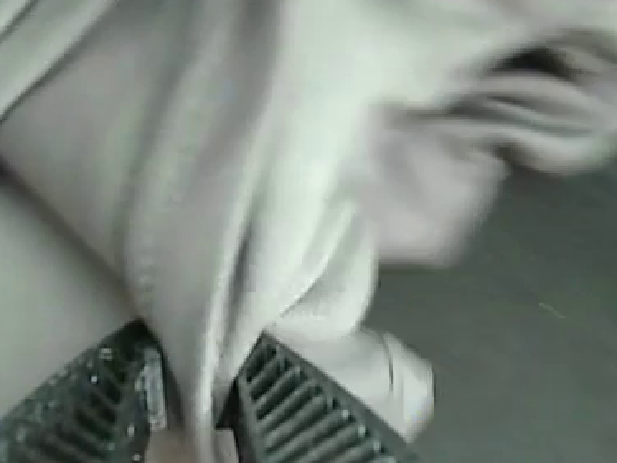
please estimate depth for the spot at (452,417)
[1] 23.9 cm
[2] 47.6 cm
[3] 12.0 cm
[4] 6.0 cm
1
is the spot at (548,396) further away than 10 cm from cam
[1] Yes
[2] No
1
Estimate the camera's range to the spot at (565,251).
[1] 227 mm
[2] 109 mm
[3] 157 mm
1
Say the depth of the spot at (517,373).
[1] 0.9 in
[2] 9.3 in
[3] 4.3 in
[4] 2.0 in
2
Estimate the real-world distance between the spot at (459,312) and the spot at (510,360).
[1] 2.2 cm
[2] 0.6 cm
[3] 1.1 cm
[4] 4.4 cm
1
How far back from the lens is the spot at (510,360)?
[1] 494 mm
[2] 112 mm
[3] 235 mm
3
